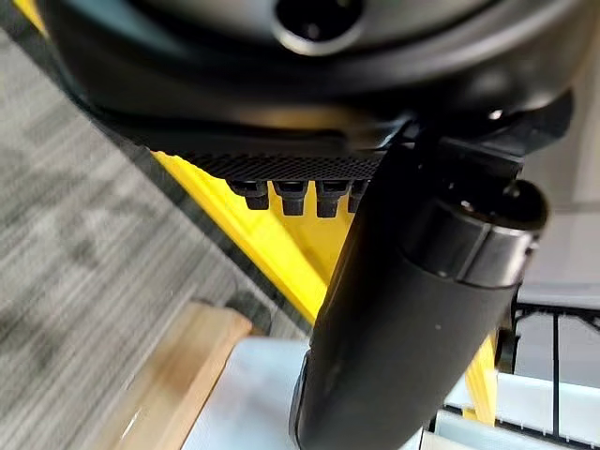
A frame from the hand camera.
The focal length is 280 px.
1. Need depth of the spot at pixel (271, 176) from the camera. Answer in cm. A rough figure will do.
Along the camera's viewing axis, the spot at pixel (271, 176) is 9 cm out.
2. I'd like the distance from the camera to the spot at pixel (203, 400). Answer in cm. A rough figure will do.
The distance between the lens and the spot at pixel (203, 400) is 54 cm.
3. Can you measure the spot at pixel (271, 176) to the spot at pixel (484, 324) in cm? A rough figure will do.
In the real scene, the spot at pixel (271, 176) and the spot at pixel (484, 324) are separated by 7 cm, point to point.
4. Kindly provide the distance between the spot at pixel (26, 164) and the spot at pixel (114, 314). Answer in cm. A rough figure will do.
Between the spot at pixel (26, 164) and the spot at pixel (114, 314), the distance is 31 cm.
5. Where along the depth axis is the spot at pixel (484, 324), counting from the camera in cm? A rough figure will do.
The range from the camera to the spot at pixel (484, 324) is 7 cm.
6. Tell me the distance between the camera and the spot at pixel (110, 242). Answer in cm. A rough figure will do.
The range from the camera to the spot at pixel (110, 242) is 58 cm.
